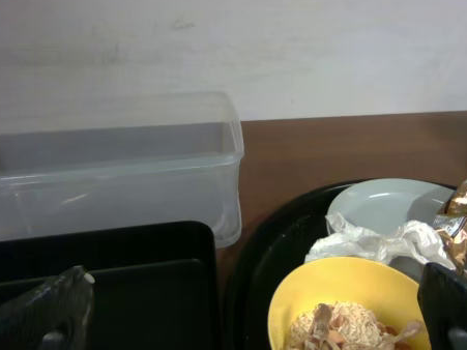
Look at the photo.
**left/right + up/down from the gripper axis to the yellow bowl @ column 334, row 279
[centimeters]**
5.9 to the right / 12.0 down

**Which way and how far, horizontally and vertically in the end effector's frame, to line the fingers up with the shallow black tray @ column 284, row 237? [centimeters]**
2.7 to the right / 15.1 down

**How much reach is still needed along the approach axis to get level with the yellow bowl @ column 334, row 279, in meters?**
0.122

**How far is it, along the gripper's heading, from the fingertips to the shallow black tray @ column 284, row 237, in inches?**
8.3

